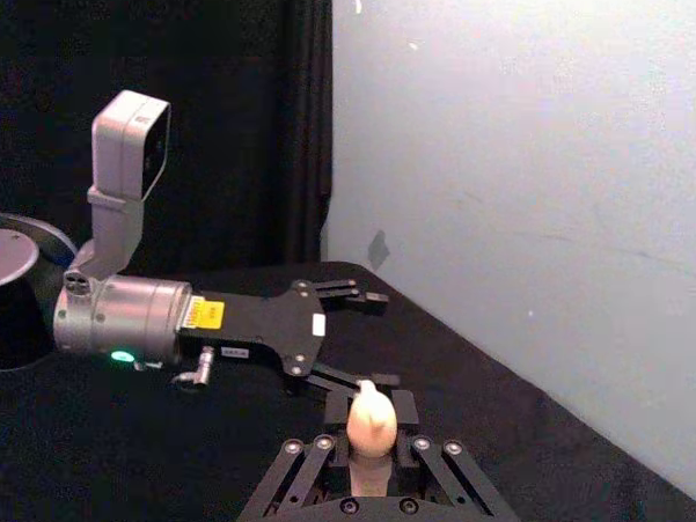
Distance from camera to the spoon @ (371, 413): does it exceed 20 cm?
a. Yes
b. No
b
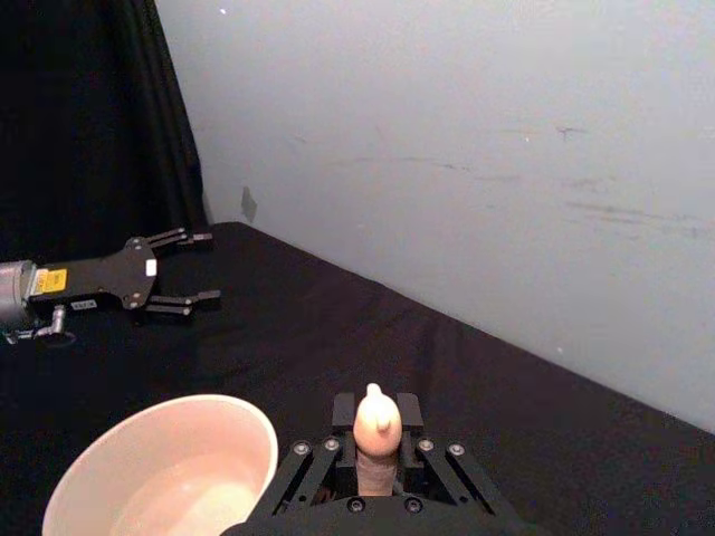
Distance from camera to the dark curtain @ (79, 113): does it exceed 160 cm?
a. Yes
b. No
b
